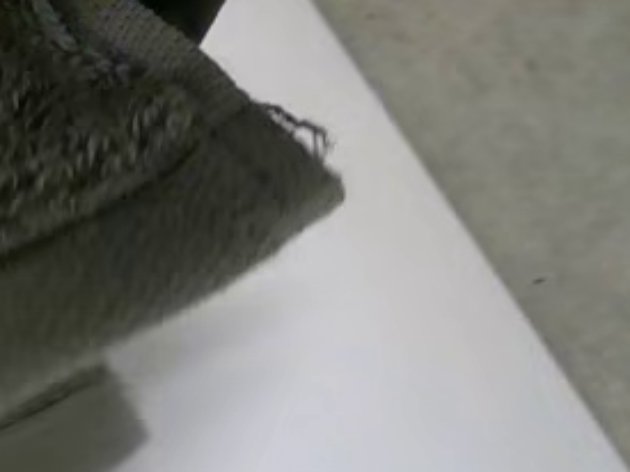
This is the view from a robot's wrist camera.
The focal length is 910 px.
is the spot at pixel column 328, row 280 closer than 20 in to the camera yes
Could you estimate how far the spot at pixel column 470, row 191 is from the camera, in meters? 0.568 m
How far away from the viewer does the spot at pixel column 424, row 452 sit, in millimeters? 374 mm
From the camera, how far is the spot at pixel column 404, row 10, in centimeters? 57.0 cm
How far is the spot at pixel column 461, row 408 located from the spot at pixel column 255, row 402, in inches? 5.9 in
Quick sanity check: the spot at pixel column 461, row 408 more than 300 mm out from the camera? yes
